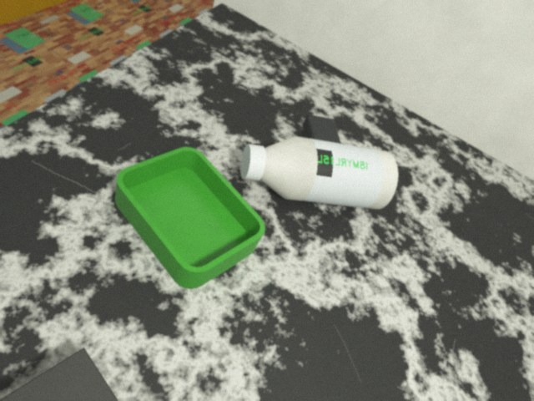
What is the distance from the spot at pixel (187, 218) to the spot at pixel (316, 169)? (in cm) 11cm.
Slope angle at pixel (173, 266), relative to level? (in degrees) 90°.
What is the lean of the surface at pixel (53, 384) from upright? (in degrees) 90°.
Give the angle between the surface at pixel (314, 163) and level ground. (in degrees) 31°.
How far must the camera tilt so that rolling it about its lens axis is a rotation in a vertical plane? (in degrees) 47°.
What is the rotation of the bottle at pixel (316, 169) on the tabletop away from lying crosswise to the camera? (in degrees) 7°.
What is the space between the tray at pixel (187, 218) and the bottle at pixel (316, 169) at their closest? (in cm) 2cm.
